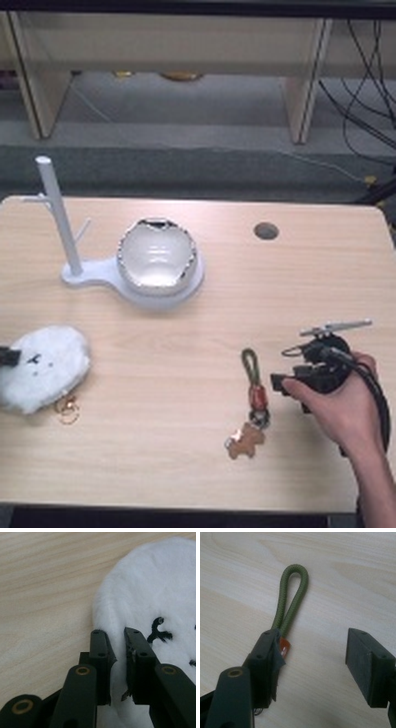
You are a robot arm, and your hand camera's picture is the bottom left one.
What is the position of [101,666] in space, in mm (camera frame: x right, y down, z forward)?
(2, 15, 75)

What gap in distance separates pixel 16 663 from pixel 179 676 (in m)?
0.094

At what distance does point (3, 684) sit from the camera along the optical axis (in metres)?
0.108

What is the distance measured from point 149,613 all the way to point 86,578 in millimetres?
55

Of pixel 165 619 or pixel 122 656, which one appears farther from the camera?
pixel 165 619

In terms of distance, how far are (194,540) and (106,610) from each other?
0.122 metres

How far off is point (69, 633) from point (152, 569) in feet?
0.250

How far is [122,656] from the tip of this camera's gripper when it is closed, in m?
0.022

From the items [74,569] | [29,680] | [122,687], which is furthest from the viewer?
[74,569]

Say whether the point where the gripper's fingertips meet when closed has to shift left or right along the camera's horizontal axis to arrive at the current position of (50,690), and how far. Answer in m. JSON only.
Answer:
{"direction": "left", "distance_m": 0.041}

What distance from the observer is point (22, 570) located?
0.425ft

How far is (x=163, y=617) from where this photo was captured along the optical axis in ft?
0.397

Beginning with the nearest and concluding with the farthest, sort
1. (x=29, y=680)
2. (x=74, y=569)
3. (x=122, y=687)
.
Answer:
(x=122, y=687) → (x=29, y=680) → (x=74, y=569)

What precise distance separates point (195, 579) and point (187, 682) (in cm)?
10.5

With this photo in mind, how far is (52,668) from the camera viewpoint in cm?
11.4

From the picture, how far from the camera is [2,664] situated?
0.111 m

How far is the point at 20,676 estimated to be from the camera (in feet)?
0.363

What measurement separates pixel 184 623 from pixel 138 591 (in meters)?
0.040

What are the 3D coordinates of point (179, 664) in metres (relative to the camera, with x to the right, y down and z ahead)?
(0.051, 0.022, 0.110)

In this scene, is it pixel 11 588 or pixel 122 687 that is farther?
pixel 11 588

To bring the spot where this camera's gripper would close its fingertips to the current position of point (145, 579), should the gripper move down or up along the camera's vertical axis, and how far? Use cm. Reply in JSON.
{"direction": "up", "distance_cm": 4.4}

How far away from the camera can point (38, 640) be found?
118mm

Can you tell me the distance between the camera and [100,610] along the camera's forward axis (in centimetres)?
10.4

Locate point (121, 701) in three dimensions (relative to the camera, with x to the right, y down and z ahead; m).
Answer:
(0.012, 0.036, 0.089)

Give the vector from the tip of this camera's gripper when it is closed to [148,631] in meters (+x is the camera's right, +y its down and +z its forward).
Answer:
(0.022, -0.007, 0.001)

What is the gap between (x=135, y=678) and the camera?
0.077m

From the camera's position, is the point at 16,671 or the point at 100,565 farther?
the point at 100,565
